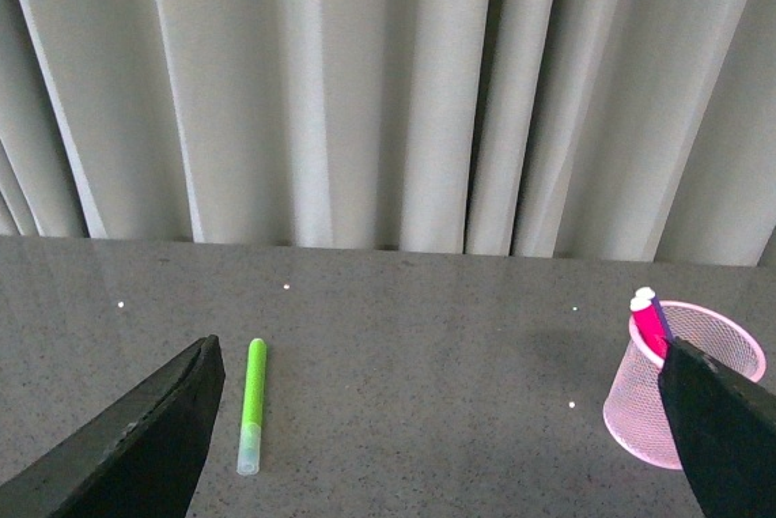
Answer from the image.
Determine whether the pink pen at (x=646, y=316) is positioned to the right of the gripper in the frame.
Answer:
Yes.
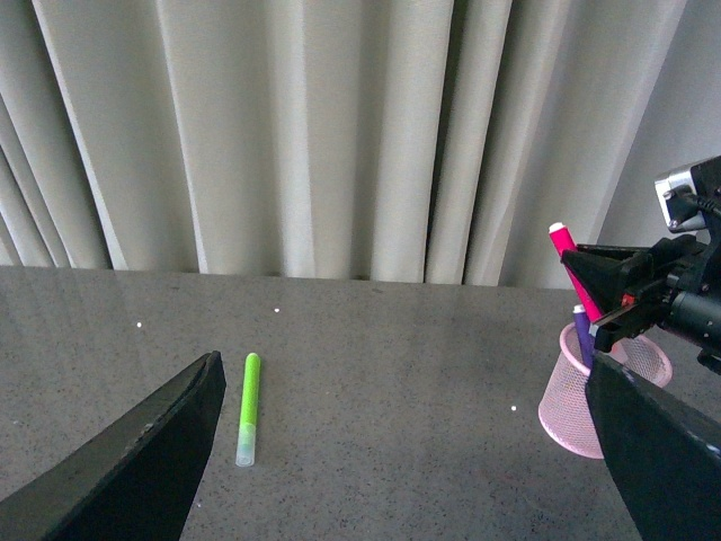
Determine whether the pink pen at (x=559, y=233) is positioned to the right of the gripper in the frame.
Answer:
Yes.
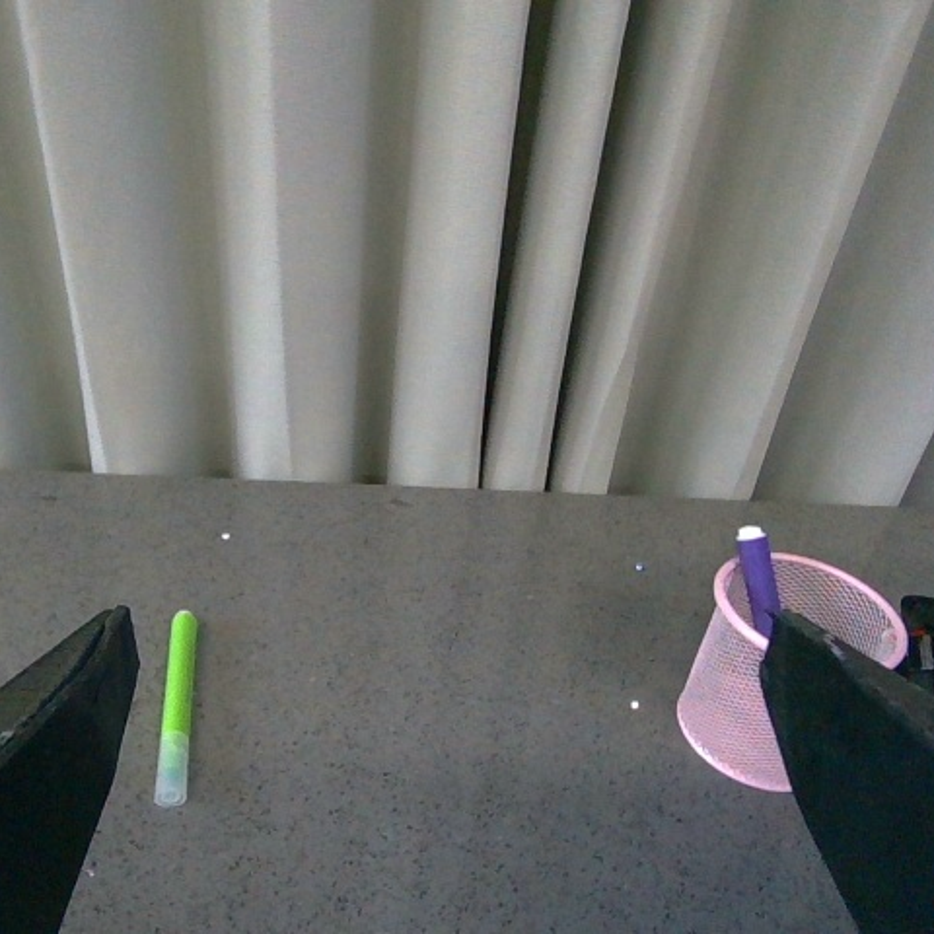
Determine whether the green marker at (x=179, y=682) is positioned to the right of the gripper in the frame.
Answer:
No.
